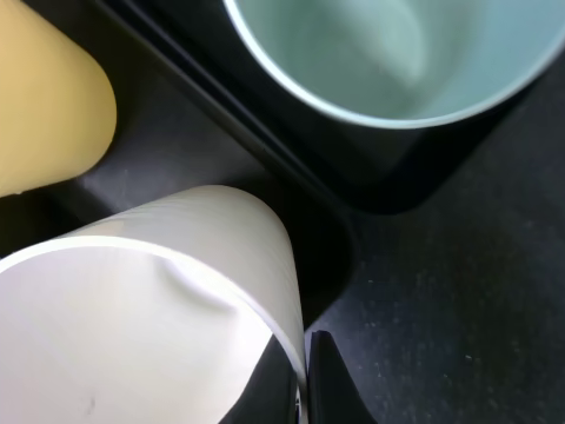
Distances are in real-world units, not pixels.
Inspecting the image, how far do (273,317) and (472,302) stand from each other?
0.127 metres

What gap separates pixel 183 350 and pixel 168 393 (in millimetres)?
15

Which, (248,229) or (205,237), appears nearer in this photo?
(205,237)

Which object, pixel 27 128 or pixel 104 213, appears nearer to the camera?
pixel 27 128

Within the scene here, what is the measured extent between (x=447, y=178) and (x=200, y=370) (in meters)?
0.120

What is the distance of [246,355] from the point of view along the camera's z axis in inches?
4.98

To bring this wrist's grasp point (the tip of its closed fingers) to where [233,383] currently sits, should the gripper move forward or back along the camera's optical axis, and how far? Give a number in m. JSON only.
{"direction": "forward", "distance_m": 0.021}

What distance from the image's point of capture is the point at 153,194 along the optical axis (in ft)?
0.548

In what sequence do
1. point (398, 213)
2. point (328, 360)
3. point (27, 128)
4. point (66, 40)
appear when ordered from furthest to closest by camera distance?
point (398, 213) → point (66, 40) → point (27, 128) → point (328, 360)

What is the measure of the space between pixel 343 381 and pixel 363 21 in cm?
13.5

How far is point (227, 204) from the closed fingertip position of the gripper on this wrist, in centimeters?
5.3

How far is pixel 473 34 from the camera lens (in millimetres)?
124

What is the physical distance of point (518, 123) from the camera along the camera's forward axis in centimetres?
15.3

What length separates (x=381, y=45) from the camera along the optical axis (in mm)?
152

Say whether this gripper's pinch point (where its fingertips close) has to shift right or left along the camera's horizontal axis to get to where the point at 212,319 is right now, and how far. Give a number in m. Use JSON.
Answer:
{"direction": "left", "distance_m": 0.030}

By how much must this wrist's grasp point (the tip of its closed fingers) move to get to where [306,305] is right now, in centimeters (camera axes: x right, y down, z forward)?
(0.6, 0.5, 6.9)

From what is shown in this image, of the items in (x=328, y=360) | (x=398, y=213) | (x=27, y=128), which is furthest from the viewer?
(x=398, y=213)

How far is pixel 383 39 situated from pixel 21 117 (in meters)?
0.126

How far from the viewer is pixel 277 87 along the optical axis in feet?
0.521

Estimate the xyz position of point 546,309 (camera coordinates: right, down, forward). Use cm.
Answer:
(11.5, 4.2, 16.1)

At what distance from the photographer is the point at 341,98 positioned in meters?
0.154

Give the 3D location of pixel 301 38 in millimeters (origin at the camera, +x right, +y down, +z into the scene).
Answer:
(8, -69, 152)

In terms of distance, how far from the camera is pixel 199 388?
0.116m

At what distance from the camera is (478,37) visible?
0.120 meters

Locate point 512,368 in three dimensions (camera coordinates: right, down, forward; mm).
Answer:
(102, 69, 165)

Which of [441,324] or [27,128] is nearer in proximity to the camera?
[27,128]

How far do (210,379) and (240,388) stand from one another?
1.1 centimetres
